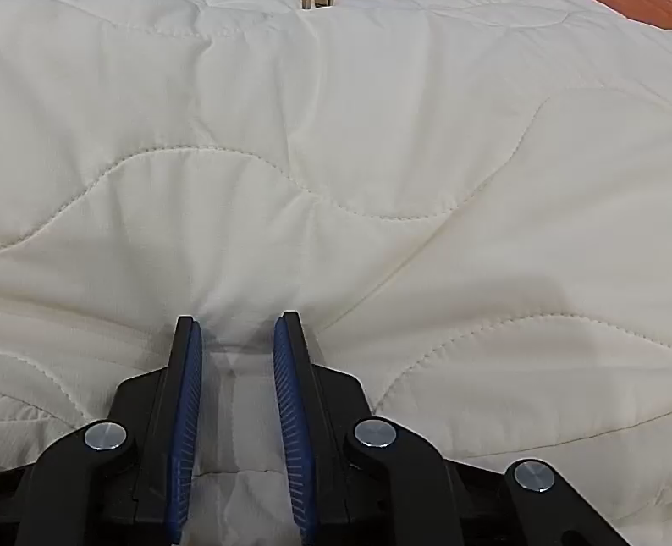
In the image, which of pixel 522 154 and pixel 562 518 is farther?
pixel 522 154

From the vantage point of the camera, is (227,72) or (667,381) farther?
(227,72)

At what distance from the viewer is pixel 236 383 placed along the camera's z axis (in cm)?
10.8

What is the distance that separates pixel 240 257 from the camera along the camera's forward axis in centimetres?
11.7

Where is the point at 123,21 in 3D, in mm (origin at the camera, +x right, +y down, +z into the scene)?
(-60, -73, 131)

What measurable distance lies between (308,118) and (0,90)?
82mm

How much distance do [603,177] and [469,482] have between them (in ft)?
0.289

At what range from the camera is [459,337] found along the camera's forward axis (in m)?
0.112

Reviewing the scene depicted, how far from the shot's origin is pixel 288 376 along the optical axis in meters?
0.096

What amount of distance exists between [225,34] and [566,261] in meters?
0.110

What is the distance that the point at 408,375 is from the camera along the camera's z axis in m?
0.109

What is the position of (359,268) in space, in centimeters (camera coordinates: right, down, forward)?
(0.5, -0.1, 11.9)

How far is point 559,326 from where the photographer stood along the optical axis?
0.111 metres

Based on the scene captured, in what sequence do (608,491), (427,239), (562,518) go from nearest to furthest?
(562,518) → (608,491) → (427,239)

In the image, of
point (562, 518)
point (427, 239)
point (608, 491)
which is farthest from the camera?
point (427, 239)

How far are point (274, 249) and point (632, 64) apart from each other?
0.473ft

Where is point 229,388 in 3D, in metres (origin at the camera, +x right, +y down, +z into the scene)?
(-0.022, 0.025, 0.107)

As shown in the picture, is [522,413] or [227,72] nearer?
[522,413]

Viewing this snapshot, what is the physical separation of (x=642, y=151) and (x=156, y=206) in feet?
0.431

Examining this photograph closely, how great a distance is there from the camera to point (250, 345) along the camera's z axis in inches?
4.48

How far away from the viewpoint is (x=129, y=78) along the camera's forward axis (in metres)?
0.122

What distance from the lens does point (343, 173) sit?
126 millimetres

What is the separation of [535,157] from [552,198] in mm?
12
